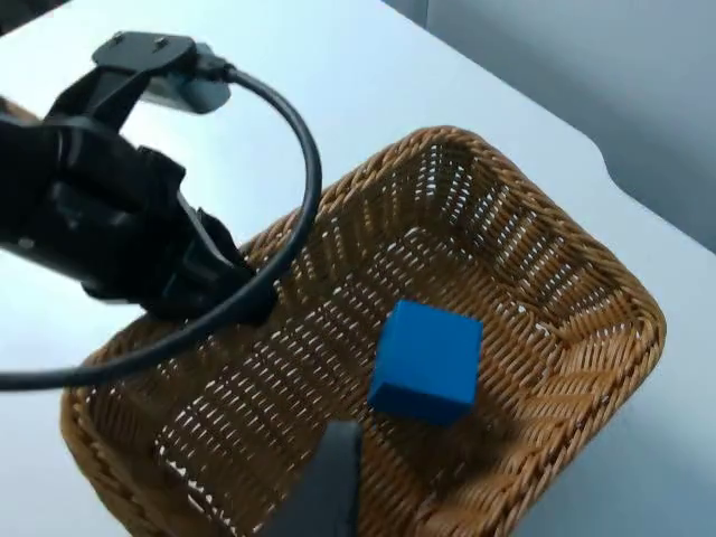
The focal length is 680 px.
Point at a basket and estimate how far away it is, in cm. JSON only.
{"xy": [192, 446], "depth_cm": 44.4}
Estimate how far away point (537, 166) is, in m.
0.605
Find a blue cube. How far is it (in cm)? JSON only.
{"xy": [423, 380], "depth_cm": 40.4}
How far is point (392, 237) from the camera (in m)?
0.525
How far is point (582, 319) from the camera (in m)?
0.463
